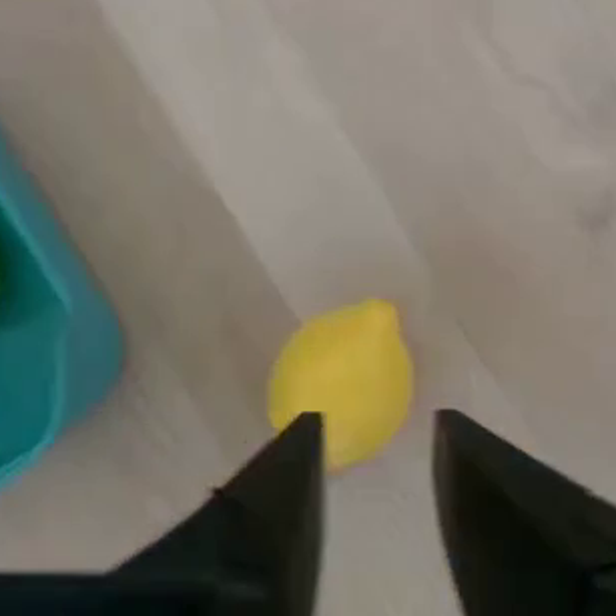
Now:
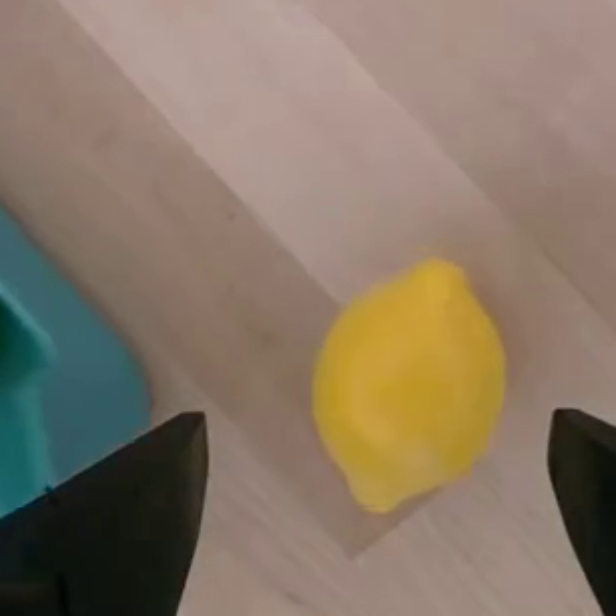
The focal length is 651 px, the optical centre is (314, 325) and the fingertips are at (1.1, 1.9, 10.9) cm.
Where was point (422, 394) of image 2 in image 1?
[352, 398]
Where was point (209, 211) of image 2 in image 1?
[204, 219]
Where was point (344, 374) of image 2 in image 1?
[297, 371]
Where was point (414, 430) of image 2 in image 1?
[342, 427]
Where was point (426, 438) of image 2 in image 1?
[349, 433]
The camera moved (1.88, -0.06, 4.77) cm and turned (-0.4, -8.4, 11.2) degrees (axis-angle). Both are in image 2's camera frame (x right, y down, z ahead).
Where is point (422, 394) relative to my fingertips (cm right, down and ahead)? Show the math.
Same point in image 1: (352, 398)
Lens distortion: small
Without the rotation = (352, 398) rotated by (0.4, 8.4, -11.2) degrees = (462, 377)
Parallax in x = 462 - 422 = 40 px
Pixels from centre = 462 - 314 = 148 px
Depth = (focal length * move right - pixels from centre * move ahead) / parallax = (651 * 1.88 - 148 * 4.77) / 40 = (1223.88 - 705.96) / 40 = 517.92 / 40 = 12.9 cm
Right of the camera = (x - centre x) * depth / focal length = (422 - 314) * 12.9 / 651 = 2.1 cm
Down from the camera = (y - centre y) * depth / focal length = (394 - 325) * 12.9 / 651 = 1.4 cm
From the fingertips = (right, down, depth) - fingertips = (2.1, 1.4, 12.9) - (1.1, 1.9, 10.9) = (1.0, -0.5, 2.0) cm
Would the fingertips close on that exact spot? no
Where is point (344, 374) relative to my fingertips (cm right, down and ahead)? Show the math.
Same point in image 1: (297, 371)
Lens distortion: small
Without the rotation = (297, 371) rotated by (0.4, 8.4, -11.2) degrees = (401, 360)
Parallax in x = 401 - 344 = 57 px
Pixels from centre = 401 - 314 = 87 px
Depth = (focal length * move right - pixels from centre * move ahead) / parallax = (651 * 1.88 - 87 * 4.77) / 57 = (1223.88 - 414.99) / 57 = 808.89 / 57 = 14.2 cm
Right of the camera = (x - centre x) * depth / focal length = (344 - 314) * 14.2 / 651 = 0.7 cm
Down from the camera = (y - centre y) * depth / focal length = (374 - 325) * 14.2 / 651 = 1.1 cm
From the fingertips = (right, down, depth) - fingertips = (0.7, 1.1, 14.2) - (1.1, 1.9, 10.9) = (-0.4, -0.8, 3.3) cm
Would the fingertips close on that exact spot? no
